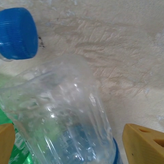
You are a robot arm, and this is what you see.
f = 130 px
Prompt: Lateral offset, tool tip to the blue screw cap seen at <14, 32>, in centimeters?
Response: 3 centimeters to the left

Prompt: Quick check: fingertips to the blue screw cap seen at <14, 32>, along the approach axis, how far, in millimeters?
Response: 12 millimeters

